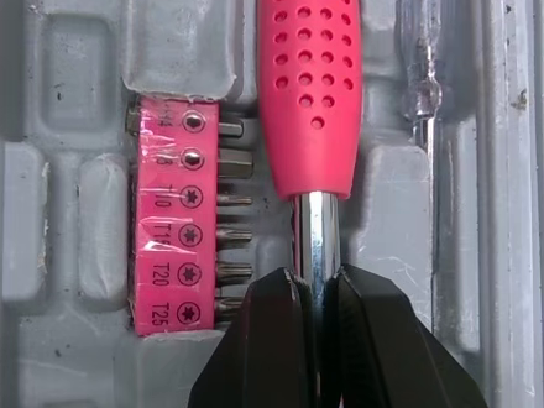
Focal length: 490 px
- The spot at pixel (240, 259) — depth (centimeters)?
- 10.6 cm
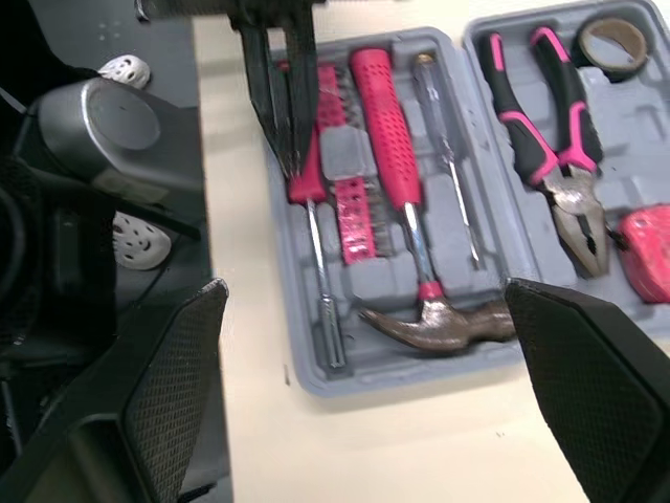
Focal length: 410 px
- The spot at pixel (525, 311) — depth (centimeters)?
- 9.4 cm
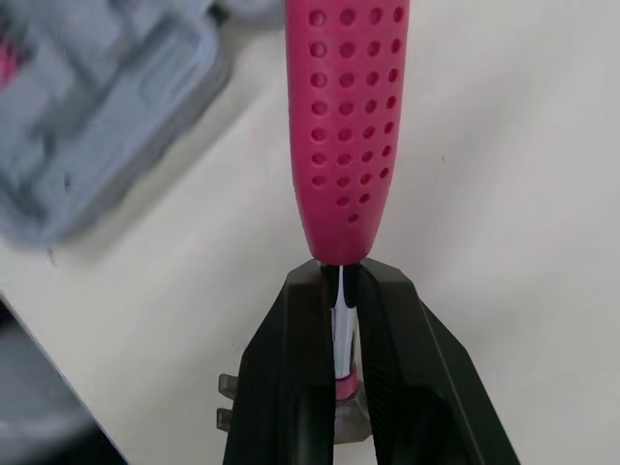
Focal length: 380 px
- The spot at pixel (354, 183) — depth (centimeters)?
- 7.0 cm
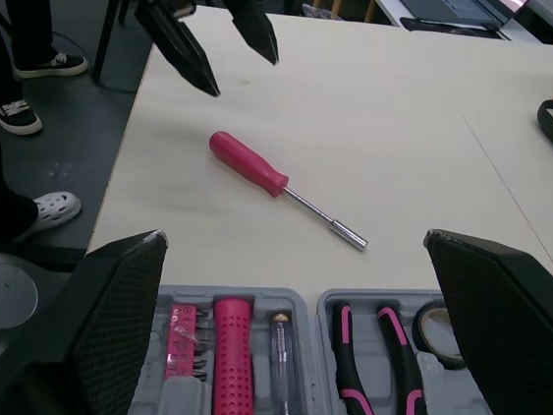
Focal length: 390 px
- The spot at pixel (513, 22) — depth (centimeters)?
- 101.0 cm
